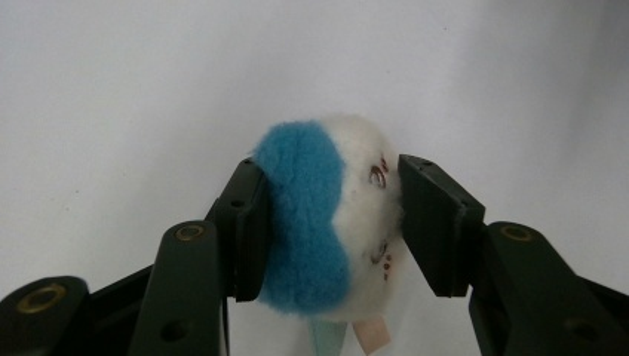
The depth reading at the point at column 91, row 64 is 15 centimeters.
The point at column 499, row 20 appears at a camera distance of 16 centimeters.
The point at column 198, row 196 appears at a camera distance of 14 centimeters.
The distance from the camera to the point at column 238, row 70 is 15 centimeters.
